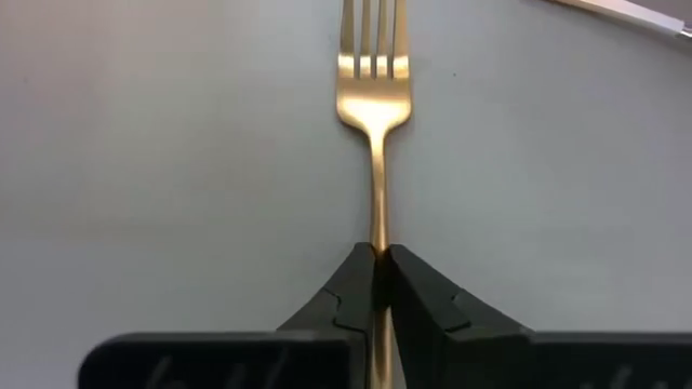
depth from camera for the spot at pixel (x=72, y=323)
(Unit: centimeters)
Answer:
about 10.3 centimeters
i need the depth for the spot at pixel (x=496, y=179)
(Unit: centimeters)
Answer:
about 10.9 centimeters
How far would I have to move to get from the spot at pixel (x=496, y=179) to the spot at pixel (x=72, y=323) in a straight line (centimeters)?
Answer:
about 13.6 centimeters
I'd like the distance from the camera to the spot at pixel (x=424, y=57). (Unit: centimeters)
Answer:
about 11.1 centimeters
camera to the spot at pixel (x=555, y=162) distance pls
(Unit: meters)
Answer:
about 0.109 meters
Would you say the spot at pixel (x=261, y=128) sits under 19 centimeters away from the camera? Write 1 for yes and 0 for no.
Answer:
1
